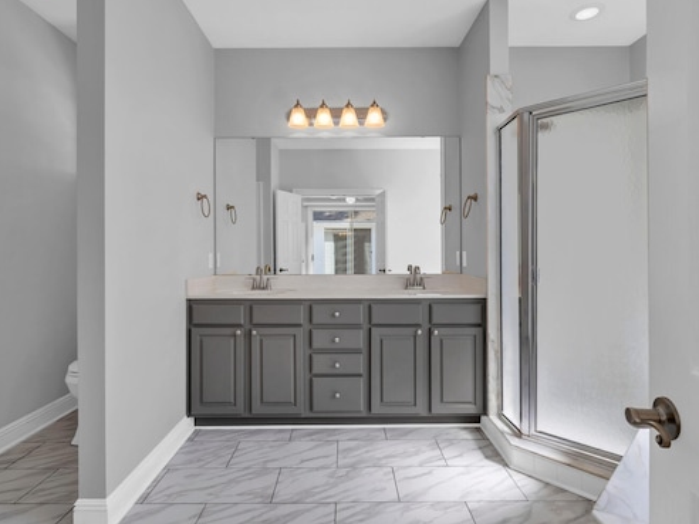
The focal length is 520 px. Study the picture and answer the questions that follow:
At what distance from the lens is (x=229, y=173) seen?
3840 millimetres

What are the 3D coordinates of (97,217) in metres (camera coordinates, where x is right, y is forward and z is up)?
(-1.02, 2.12, 0.18)

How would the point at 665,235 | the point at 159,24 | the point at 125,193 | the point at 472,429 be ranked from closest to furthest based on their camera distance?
the point at 665,235 → the point at 125,193 → the point at 159,24 → the point at 472,429

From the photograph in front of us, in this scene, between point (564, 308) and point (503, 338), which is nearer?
point (564, 308)

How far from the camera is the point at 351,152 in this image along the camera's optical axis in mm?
3869

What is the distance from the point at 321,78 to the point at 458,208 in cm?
138

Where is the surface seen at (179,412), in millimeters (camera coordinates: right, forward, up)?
(-1045, 3260, -927)

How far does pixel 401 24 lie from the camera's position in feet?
11.2

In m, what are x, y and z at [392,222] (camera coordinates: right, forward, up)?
(0.32, 3.84, 0.29)

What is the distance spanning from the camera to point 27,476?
8.83 ft

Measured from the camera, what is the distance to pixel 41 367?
341cm

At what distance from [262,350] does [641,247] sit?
7.43 ft

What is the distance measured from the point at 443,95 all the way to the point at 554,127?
136 cm

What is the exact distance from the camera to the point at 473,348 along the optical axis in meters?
3.37

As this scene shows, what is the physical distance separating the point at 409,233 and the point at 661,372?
302cm

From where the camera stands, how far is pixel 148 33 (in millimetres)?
2586

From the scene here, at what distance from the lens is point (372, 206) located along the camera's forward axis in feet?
12.7

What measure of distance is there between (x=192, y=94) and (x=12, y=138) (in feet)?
3.50

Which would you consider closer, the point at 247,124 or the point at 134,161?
the point at 134,161

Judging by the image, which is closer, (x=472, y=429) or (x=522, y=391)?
(x=522, y=391)

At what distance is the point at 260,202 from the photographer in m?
3.83

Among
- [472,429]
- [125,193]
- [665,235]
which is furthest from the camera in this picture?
[472,429]

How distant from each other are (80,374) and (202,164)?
5.93 feet
